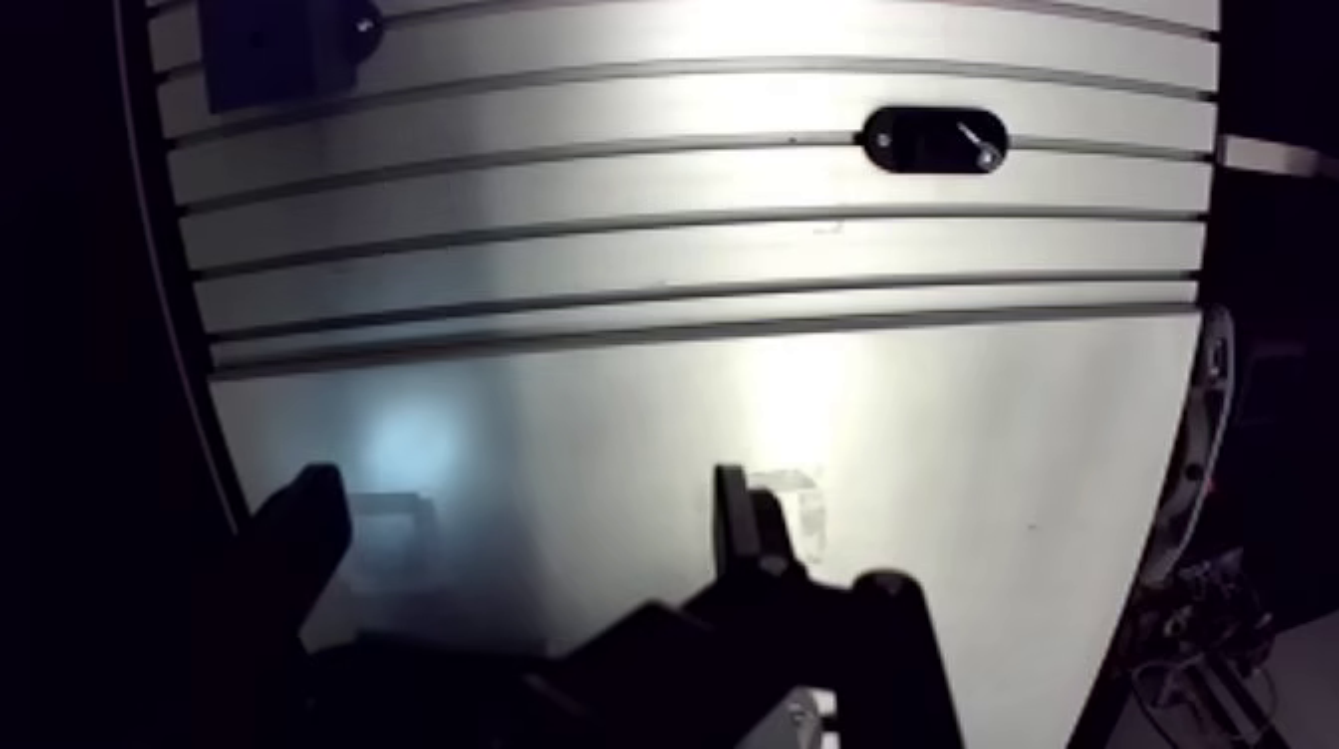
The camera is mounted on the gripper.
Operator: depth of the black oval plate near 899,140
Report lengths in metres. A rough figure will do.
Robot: 0.46
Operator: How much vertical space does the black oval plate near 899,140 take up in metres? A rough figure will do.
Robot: 0.02
